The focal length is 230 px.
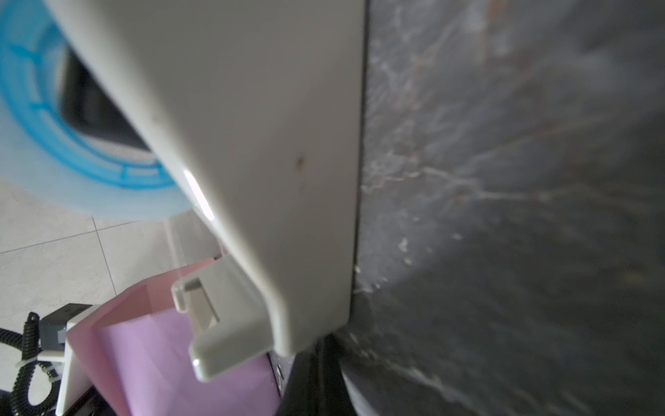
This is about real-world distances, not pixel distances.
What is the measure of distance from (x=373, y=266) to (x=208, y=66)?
5.6 centimetres

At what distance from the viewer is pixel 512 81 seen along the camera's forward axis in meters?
0.034

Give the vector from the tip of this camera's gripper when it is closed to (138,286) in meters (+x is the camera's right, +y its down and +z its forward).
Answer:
(-0.172, 0.020, 0.130)

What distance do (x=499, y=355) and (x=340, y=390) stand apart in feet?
0.130

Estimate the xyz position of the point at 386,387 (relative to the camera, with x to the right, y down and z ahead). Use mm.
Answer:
(21, 52, 72)

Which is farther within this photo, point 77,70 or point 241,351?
point 241,351

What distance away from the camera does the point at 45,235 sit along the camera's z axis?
1.867 ft

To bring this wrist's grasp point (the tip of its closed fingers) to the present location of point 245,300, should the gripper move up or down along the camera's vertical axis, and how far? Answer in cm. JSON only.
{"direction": "up", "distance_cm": 2.6}

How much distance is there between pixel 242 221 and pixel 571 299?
0.176ft

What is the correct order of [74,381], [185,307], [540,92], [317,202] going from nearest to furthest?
[540,92]
[317,202]
[185,307]
[74,381]

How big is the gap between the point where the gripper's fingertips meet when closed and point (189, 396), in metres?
0.099

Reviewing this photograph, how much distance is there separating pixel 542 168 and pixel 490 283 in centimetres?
2.0

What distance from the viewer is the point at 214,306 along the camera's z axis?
0.219 ft

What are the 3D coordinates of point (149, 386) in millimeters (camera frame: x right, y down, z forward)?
(-92, 91, 127)

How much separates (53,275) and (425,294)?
0.862m

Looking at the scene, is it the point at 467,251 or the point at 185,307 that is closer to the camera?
the point at 467,251

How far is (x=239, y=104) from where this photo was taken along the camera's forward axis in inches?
1.52

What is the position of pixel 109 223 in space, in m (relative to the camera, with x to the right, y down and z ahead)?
(-0.573, 0.039, 0.637)

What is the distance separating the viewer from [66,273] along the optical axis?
1.916ft

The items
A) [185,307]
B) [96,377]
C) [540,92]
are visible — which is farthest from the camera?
[96,377]

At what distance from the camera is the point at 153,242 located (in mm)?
692

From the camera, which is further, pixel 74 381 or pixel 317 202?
pixel 74 381

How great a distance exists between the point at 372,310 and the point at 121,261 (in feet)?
2.669

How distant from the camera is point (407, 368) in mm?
63

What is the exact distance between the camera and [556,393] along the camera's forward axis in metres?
0.038

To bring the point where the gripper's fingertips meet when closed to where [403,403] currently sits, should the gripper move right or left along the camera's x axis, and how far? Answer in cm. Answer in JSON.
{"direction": "right", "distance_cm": 2.6}

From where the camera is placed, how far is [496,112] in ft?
0.117
